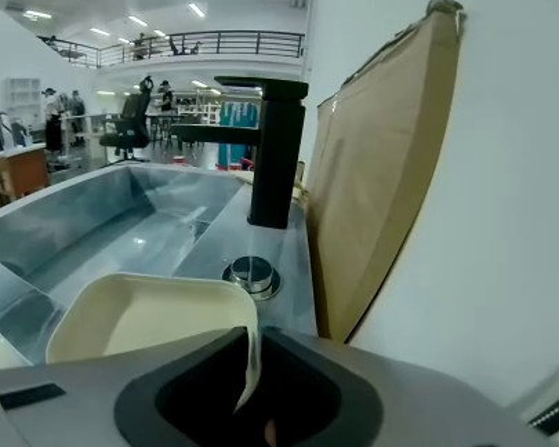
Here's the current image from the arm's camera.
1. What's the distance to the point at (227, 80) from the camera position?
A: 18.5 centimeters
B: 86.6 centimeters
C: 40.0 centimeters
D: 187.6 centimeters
A
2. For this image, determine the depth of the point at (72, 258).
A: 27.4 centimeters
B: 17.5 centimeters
A
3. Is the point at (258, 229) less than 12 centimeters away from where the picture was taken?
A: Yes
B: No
B
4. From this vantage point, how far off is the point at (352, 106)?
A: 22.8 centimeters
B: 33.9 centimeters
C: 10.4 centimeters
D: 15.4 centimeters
A
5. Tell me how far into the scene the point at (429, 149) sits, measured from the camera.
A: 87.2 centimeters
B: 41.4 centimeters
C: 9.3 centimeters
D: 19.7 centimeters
C
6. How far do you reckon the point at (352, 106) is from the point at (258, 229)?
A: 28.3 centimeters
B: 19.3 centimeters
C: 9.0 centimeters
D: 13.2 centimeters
B
